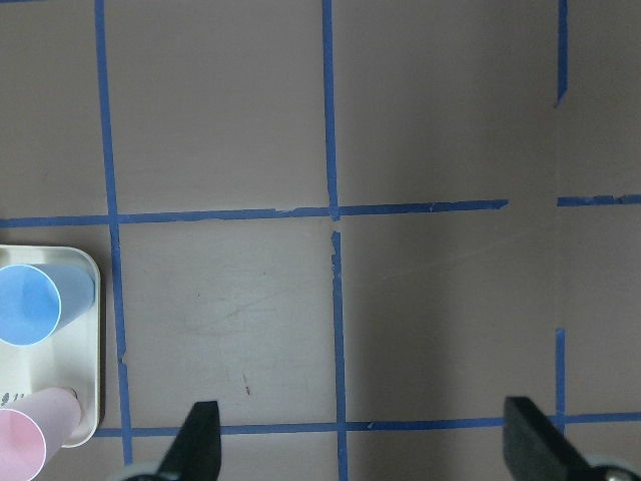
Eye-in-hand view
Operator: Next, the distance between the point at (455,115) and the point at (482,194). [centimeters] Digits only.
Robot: 8.9
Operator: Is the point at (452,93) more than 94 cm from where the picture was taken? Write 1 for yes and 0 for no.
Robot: 0
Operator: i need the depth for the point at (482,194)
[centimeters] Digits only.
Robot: 49.8
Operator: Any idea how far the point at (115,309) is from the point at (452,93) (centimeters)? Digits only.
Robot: 43.4
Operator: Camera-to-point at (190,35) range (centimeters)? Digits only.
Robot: 49.2
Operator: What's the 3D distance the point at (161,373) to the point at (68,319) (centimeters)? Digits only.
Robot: 11.8
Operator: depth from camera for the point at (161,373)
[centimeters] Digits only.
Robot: 51.9
